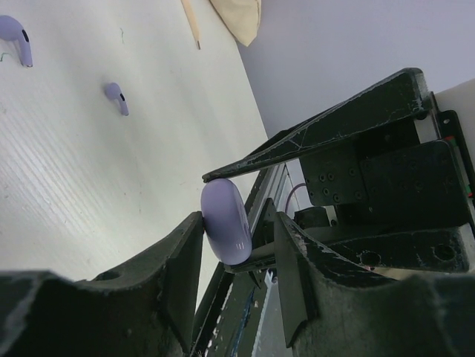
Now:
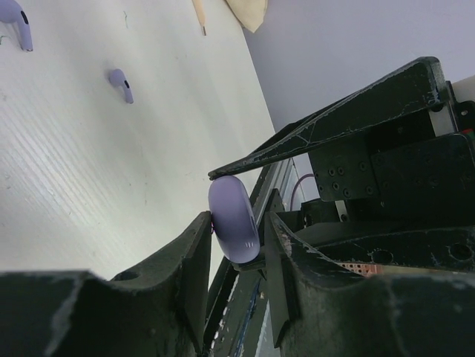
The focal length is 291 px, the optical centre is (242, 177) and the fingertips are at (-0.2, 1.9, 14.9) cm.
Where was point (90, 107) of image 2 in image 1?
[86, 119]
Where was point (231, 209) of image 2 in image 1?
[223, 210]
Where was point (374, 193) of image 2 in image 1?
[363, 198]
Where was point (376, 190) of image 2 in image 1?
[365, 195]
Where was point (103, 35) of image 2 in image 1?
[100, 51]
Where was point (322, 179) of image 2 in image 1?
[313, 185]
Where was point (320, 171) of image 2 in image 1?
[311, 177]
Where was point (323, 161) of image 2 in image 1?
[314, 166]
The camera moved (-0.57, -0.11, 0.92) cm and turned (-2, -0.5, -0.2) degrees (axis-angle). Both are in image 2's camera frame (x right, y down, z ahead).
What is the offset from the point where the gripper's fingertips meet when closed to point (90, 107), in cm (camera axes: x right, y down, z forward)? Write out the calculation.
Same point in image 1: (86, 119)
Lens distortion: small
Without the rotation = (86, 119) rotated by (2, 0.5, 0.2) degrees = (88, 108)
Parallax in x = 88 - 90 = -2 px, too small to triangulate
Depth by eye ≈ 24.0 cm
Right of the camera ≈ -12.7 cm
Down from the camera ≈ -5.9 cm
Offset = (right, down, depth) - fingertips = (-12.7, -5.9, 24.0) - (-0.2, 1.9, 14.9) = (-12.5, -7.8, 9.1) cm
Between the fingers? no
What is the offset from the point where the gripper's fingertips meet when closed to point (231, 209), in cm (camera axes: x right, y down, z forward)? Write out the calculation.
Same point in image 1: (223, 210)
Lens distortion: small
Without the rotation = (223, 210) rotated by (2, 0.5, 0.2) degrees = (226, 200)
Parallax in y = 200 - 209 = -9 px, too small to triangulate
Depth by eye ≈ 14.1 cm
Right of the camera = (x - centre x) * depth / focal length = (231 - 242) * 14.1 / 291 = -0.5 cm
Down from the camera = (y - centre y) * depth / focal length = (209 - 177) * 14.1 / 291 = 1.6 cm
Offset = (right, down, depth) - fingertips = (-0.5, 1.6, 14.1) - (-0.2, 1.9, 14.9) = (-0.3, -0.3, -0.8) cm
Between the fingers? yes
